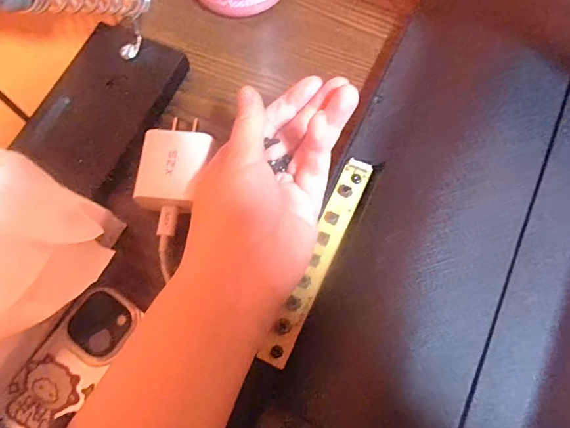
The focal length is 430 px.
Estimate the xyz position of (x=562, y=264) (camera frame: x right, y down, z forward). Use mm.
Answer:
(128, 23, 198)

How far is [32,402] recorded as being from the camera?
21.9 centimetres

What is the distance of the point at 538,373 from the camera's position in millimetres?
186

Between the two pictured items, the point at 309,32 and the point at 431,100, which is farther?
the point at 309,32

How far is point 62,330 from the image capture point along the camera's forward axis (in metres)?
0.230

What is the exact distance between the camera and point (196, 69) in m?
0.296

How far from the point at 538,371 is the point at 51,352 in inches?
9.29

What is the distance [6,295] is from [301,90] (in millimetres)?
172

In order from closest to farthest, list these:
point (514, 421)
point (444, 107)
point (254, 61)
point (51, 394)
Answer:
1. point (514, 421)
2. point (51, 394)
3. point (444, 107)
4. point (254, 61)

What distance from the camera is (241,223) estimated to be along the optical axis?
0.626ft

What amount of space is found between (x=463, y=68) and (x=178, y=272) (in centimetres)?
20.1

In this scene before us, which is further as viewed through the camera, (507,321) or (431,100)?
(431,100)

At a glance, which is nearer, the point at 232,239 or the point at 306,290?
the point at 232,239

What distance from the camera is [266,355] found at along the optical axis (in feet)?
0.722

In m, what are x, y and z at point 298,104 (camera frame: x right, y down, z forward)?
(0.007, -0.058, 0.229)

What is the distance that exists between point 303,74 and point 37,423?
0.836ft

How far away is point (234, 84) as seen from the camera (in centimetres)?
29.2

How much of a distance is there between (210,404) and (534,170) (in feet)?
0.638

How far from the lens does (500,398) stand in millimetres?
185

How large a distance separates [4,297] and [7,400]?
65 mm

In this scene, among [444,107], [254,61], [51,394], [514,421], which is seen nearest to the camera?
[514,421]

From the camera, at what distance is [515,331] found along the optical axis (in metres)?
0.193

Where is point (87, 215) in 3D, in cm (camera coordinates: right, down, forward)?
(-10.3, 0.1, 22.4)
